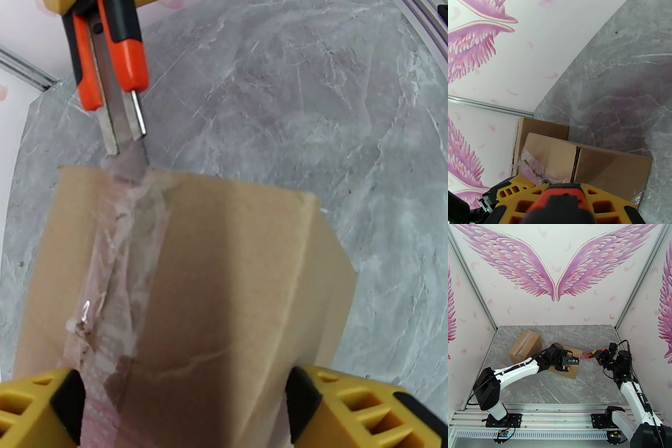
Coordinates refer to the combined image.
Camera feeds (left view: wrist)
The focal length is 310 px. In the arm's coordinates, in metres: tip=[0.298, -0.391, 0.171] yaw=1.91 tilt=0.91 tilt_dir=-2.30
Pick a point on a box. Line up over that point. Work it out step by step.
Box: at (216, 281)
Going straight down, the gripper lands at: (194, 381)
Error right in the picture ≈ 0.010 m
Error up in the picture ≈ 0.032 m
Picture right, in the arm's axes = (cos(yaw), sin(yaw)) = (cos(1.91), sin(1.91)) = (-0.333, 0.943)
Picture up, in the arm's axes = (-sin(yaw), cos(yaw)) = (-0.943, -0.333)
Move = error right × picture right + error up × picture up = 0.010 × (-0.333, 0.943) + 0.032 × (-0.943, -0.333) = (-0.034, -0.001) m
Goal = tip + move = (0.298, -0.391) + (-0.034, -0.001) = (0.264, -0.392) m
Length of the move = √((-0.034)² + (-0.001)²) = 0.034 m
Lined up already (within 0.02 m)? 0.034 ≥ 0.02, so no
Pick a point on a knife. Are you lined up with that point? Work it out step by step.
Knife: at (114, 66)
Going straight down, the gripper lands at: (194, 381)
Error right in the picture ≈ -0.013 m
Error up in the picture ≈ 0.107 m
Picture right, in the arm's axes = (cos(yaw), sin(yaw)) = (cos(1.91), sin(1.91)) = (-0.333, 0.943)
Picture up, in the arm's axes = (-sin(yaw), cos(yaw)) = (-0.943, -0.333)
Move = error right × picture right + error up × picture up = -0.013 × (-0.333, 0.943) + 0.107 × (-0.943, -0.333) = (-0.097, -0.048) m
Goal = tip + move = (0.298, -0.391) + (-0.097, -0.048) = (0.201, -0.439) m
Length of the move = √((-0.097)² + (-0.048)²) = 0.108 m
Lined up (within 0.02 m)? 0.108 ≥ 0.02, so no
